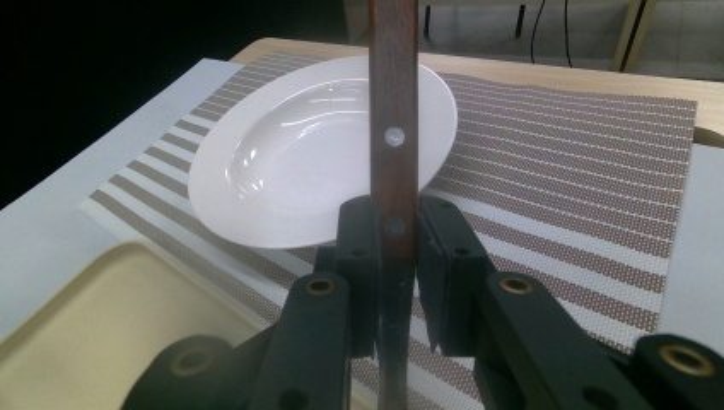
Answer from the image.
Does the spot at pixel <395, 26> appear deeper in the image than the spot at pixel <190, 43>? Return a boolean.
=> false
Does the spot at pixel <658, 19> appear deeper in the image than the spot at pixel <489, 142>? Return a boolean.
=> true
Does the spot at pixel <695, 158> appear deeper in the image than the spot at pixel <96, 60>? Return a boolean.
=> false
Could you estimate how far the spot at pixel <468, 169> is from the camera? (Unit: inches) Just the number.
=> 10.5
Distance from the spot at pixel <658, 19> to the spot at pixel <190, 43>? (Unit: inches) Just the number.
=> 61.5
